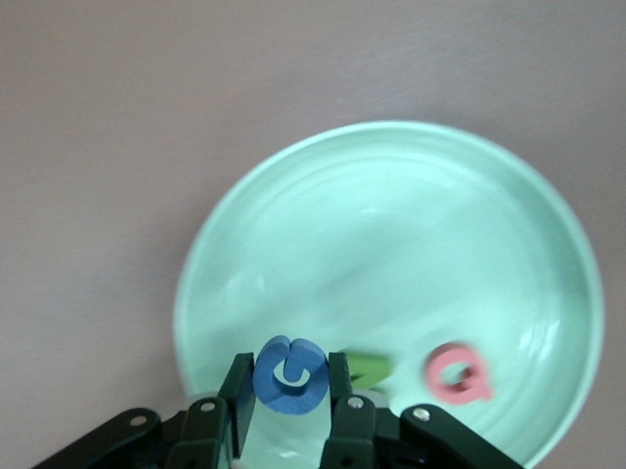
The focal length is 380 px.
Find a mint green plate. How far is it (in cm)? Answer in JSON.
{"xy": [394, 239], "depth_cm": 19.3}
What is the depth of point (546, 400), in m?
0.187
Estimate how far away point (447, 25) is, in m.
0.181
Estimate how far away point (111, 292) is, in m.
0.206
